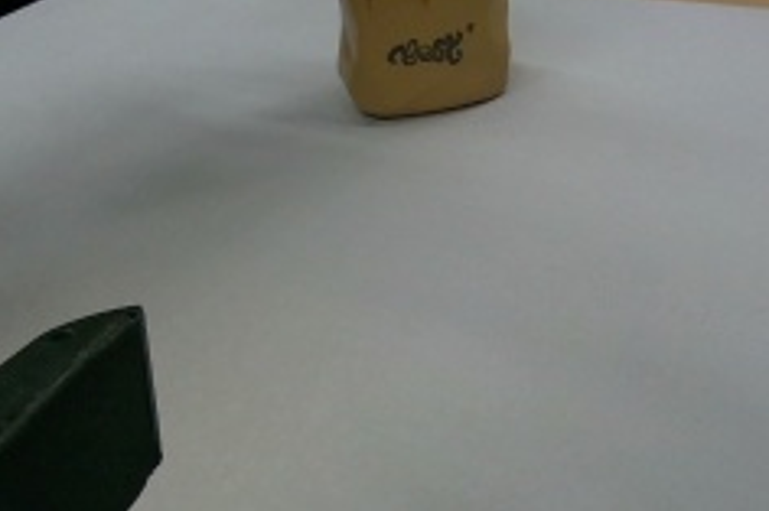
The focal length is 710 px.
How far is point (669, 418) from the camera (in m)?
0.186
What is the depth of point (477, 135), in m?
0.309
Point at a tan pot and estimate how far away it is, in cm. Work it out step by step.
Location: (425, 4)
Opposite edges: (343, 12), (506, 3)
Size in pixels = √((506 - 343)² + (12 - 3)²) = 163 px
Physical size ≈ 7.0 cm
Depth = focal length × physical size / size in pixels = 710 × 7.0 / 163 = 30.5 cm
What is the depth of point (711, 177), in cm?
26.2
